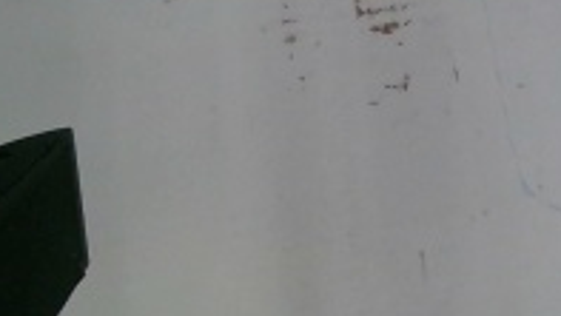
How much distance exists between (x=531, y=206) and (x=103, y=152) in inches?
9.15

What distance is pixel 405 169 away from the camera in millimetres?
336

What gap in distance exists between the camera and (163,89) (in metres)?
0.329

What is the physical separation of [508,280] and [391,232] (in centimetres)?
7.0

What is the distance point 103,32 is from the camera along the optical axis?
329mm

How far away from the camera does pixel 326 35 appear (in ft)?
1.116

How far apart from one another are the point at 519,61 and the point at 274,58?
0.142 meters

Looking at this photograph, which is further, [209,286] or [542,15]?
[542,15]

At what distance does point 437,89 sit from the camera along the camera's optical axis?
34.3cm

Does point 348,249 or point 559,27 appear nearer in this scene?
point 348,249

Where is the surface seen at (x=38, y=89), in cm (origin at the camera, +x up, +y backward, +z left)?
(3.5, -32.3, 12.4)

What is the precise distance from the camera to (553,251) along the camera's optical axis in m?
0.338

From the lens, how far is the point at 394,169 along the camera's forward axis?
33.5cm

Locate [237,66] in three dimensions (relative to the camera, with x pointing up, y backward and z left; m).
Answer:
(0.049, -0.334, 0.023)

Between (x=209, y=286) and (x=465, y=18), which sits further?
(x=465, y=18)

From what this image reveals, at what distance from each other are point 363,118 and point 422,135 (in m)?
0.035

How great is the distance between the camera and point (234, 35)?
0.335 metres

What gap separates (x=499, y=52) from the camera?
1.144ft

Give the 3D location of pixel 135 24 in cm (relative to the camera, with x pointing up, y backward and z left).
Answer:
(7.2, -33.1, 7.7)

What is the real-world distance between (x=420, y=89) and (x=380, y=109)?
2.6 cm

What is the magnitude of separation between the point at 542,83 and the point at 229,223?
195 millimetres
